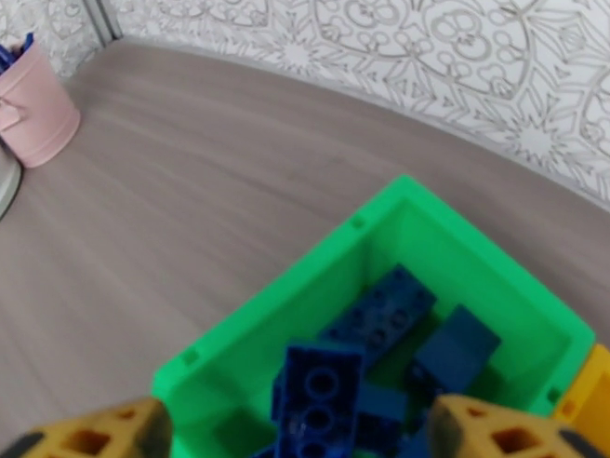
Under the rule 'ignore the blue brick seen at (318,412) unless it is the farther of it and the pink pen cup seen at (23,106) from the lens', is the blue brick seen at (318,412) ignored?
=> yes
Working leftmost-first in the camera view, which should be grasped before the other, the blue brick seen at (318,412) or the pink pen cup seen at (23,106)?
=> the pink pen cup
If the blue brick seen at (318,412) slid into the pink pen cup seen at (23,106), which way would the pink pen cup seen at (23,106) get knocked from the camera's view, right or left?
=> left
